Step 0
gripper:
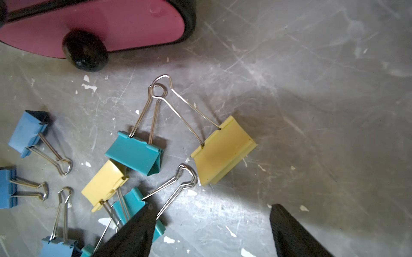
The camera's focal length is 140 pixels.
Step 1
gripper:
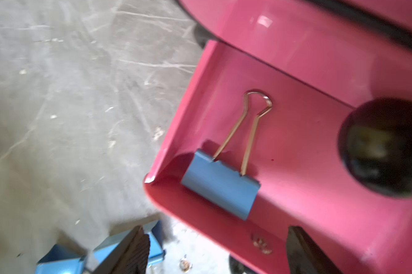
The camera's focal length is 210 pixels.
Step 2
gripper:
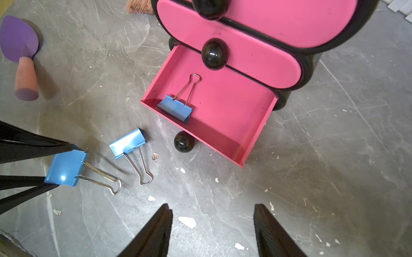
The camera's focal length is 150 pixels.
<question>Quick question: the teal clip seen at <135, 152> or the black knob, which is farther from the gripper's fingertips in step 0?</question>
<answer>The black knob.</answer>
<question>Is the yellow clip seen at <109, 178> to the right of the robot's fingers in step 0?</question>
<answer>No.</answer>
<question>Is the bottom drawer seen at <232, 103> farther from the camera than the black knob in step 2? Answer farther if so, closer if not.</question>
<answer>Farther.</answer>
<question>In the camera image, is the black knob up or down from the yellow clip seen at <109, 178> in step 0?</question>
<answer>Up.</answer>
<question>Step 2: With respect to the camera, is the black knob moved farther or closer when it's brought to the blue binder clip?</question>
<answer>Farther.</answer>
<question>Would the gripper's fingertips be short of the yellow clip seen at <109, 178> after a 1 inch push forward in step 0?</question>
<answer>Yes.</answer>
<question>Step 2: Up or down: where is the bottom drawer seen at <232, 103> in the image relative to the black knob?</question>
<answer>Down.</answer>
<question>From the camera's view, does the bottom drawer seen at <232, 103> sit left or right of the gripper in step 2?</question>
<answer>Right.</answer>
